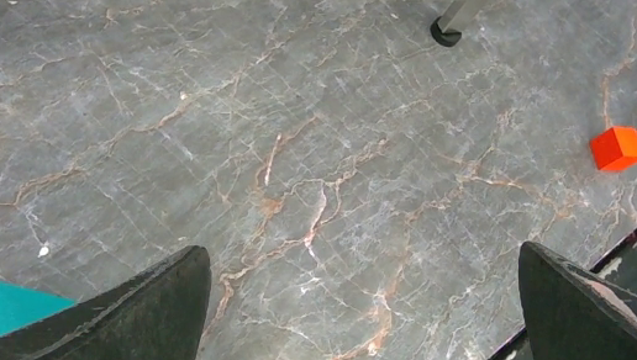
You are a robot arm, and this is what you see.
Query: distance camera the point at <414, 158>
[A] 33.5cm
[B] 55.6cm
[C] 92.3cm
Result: A
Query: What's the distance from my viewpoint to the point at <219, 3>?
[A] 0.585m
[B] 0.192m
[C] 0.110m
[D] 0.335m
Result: D
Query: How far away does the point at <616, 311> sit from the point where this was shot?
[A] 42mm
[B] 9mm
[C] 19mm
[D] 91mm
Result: D
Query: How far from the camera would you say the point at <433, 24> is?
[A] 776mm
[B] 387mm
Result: B
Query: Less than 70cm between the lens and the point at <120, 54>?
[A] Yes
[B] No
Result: A
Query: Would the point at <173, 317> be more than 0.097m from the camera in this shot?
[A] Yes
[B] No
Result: A
